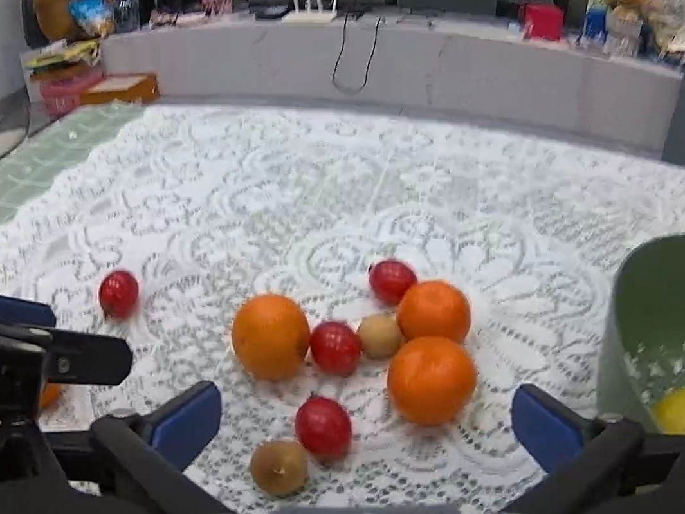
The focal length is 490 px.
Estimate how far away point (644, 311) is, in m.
0.26
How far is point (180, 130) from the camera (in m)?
0.56
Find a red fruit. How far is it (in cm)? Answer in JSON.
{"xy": [323, 428], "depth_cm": 22.6}
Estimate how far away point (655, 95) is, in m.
1.43
